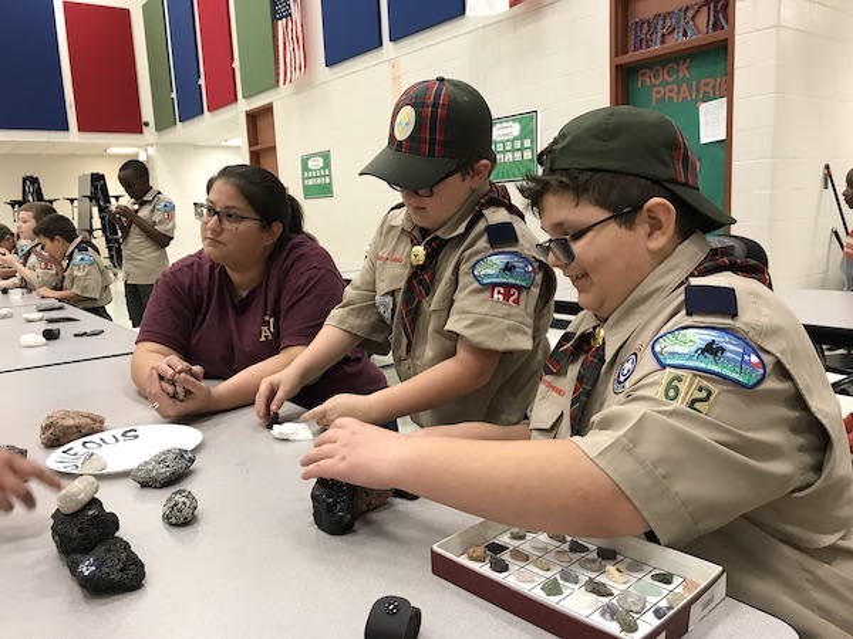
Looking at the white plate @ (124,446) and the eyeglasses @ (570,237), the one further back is the white plate.
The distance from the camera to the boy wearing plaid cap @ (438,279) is 1.7 m.
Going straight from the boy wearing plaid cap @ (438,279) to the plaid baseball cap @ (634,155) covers 0.6 m.
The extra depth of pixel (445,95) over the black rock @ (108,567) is 0.5 m.
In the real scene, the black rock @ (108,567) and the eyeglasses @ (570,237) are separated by 0.7 m, point to point.
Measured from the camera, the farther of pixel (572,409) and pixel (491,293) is pixel (491,293).
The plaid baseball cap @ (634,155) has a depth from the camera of 1.2 m.
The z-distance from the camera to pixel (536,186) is 1.3 m.
